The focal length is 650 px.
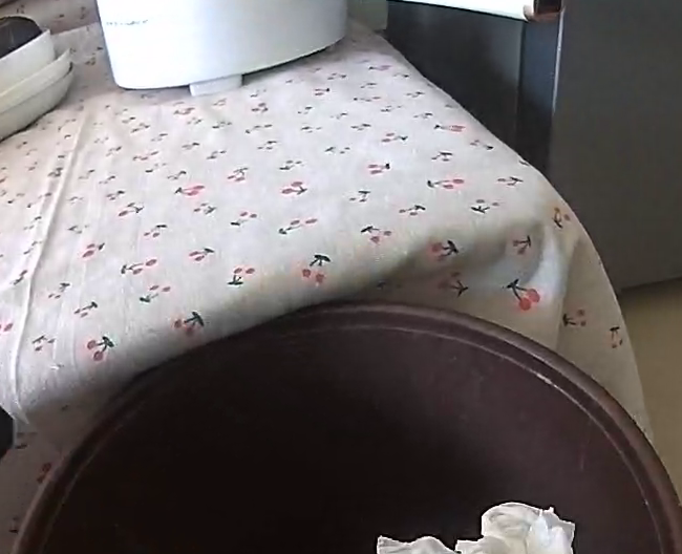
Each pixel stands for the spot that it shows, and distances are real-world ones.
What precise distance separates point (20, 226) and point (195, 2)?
21.1cm

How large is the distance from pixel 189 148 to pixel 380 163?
0.141 metres

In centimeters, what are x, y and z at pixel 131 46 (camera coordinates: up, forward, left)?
(20.1, 50.3, 18.1)

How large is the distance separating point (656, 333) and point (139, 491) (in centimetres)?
55.4

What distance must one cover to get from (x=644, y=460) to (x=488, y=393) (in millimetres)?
84

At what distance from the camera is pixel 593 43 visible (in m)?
0.470

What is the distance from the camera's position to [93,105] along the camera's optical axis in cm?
55.5

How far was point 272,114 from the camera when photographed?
446 mm

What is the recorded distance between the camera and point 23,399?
249 millimetres

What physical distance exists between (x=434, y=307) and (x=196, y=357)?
10.6 centimetres

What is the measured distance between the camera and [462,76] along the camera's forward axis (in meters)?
0.676

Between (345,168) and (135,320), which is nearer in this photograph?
(135,320)

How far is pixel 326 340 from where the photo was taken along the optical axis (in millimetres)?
292

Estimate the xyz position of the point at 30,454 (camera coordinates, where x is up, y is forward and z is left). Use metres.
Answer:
(-0.067, 0.262, 0.143)

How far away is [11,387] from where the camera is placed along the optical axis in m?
0.251

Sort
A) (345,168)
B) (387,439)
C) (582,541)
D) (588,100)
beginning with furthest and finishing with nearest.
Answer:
(588,100) > (345,168) > (387,439) > (582,541)

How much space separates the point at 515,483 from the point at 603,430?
7.5 centimetres

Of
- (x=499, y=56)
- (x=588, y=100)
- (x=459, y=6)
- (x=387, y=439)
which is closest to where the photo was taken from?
(x=387, y=439)

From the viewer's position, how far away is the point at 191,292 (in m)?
0.275

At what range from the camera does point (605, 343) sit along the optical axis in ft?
1.072

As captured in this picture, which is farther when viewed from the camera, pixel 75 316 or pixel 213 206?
pixel 213 206

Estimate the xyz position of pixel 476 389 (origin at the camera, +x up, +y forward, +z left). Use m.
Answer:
(-0.050, 0.279, -0.060)

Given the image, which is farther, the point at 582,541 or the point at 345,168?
the point at 345,168
